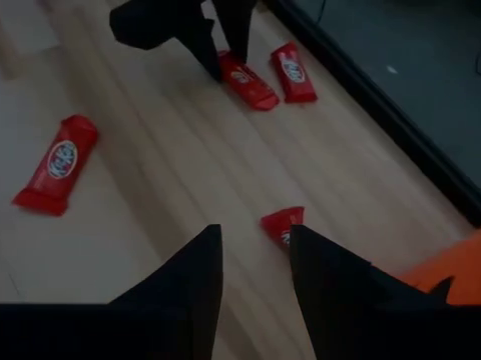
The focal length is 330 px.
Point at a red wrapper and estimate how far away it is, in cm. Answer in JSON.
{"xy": [43, 195], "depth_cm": 25.7}
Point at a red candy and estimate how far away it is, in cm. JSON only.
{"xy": [258, 94], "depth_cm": 33.9}
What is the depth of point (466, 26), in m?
1.91
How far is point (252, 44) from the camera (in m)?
0.38
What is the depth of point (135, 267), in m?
0.25
